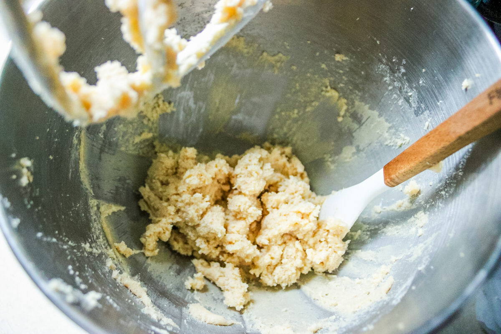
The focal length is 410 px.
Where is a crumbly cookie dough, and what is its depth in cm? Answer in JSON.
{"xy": [240, 217], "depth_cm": 25.5}
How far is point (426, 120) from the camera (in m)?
0.22
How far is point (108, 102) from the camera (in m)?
0.16
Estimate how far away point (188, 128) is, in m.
0.28
